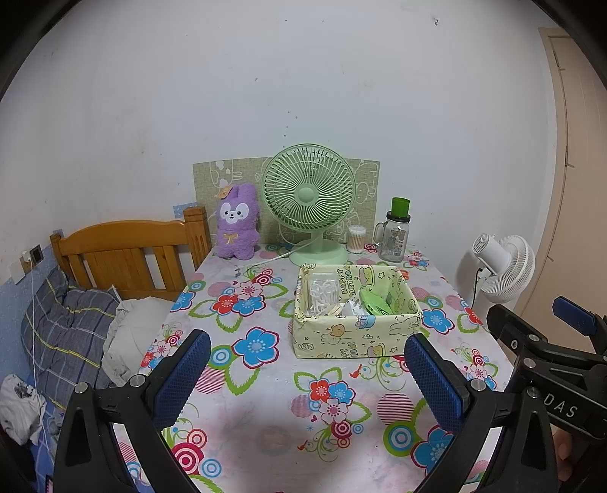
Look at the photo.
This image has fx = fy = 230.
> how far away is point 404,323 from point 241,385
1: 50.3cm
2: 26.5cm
2
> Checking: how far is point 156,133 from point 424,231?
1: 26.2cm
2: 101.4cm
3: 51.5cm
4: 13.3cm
2
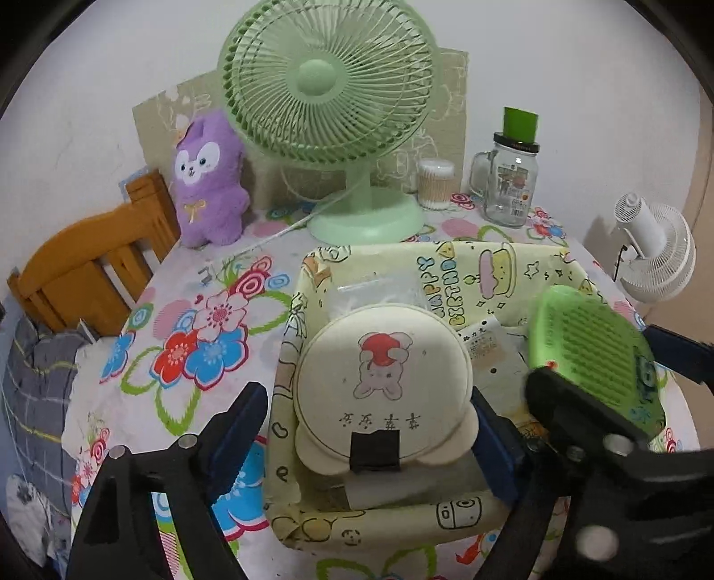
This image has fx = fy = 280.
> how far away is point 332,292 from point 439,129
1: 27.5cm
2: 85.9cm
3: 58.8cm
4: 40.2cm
4
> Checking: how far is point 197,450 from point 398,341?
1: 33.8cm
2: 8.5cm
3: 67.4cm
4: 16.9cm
2
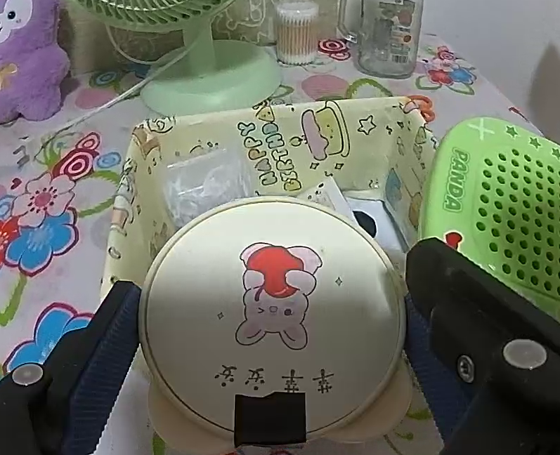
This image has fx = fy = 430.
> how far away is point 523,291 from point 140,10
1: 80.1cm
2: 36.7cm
2
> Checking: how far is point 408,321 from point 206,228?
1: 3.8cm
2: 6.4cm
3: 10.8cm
2
